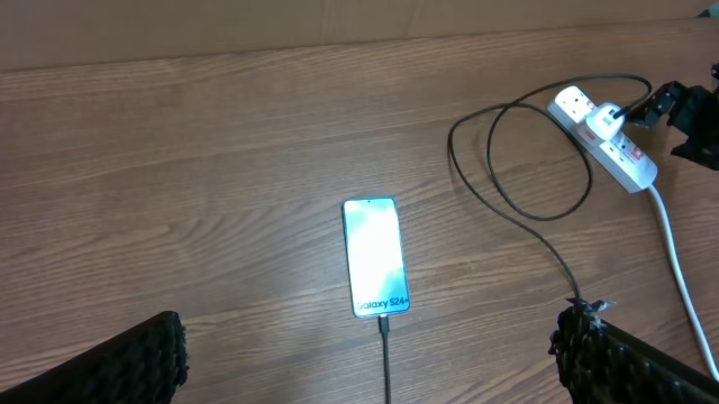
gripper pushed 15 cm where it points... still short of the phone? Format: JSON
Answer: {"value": true}
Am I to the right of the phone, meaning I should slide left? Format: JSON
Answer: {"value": false}
